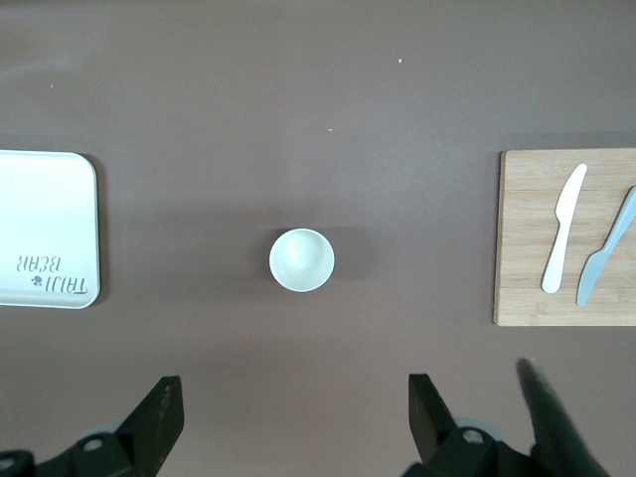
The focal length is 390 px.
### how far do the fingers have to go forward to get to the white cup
Approx. 37.2 centimetres

